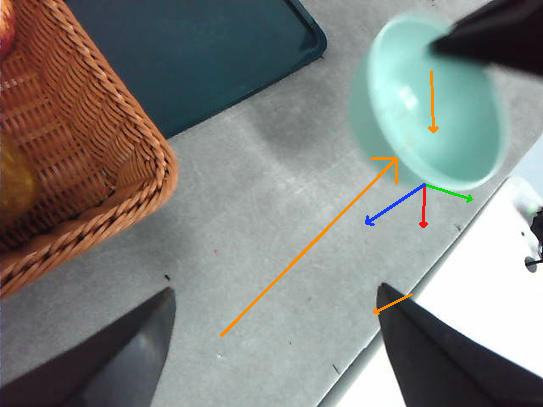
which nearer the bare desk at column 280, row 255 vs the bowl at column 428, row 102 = the bowl
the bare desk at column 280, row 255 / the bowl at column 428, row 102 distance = 17.4cm
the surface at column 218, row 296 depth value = 30.9cm
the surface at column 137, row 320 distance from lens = 9.8cm
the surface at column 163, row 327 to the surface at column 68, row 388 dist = 3.9cm
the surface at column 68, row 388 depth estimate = 7.1cm
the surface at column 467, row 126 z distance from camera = 28.5cm
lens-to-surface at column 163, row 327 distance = 11.0cm
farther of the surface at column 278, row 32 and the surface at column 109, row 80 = the surface at column 278, row 32
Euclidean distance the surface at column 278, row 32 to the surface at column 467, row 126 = 23.9cm
